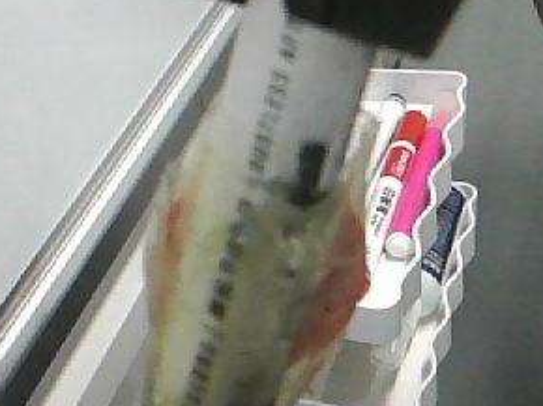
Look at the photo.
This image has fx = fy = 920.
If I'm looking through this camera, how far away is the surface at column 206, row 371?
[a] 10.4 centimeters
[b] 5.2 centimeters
[a]
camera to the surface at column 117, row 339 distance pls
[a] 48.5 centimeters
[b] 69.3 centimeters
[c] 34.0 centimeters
[c]
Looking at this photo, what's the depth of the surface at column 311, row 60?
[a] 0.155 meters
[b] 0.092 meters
[b]
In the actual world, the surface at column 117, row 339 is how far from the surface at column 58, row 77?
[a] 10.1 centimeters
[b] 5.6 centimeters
[a]
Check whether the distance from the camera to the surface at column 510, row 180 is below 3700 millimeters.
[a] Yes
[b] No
[a]
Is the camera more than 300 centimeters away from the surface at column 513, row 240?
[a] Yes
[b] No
[b]
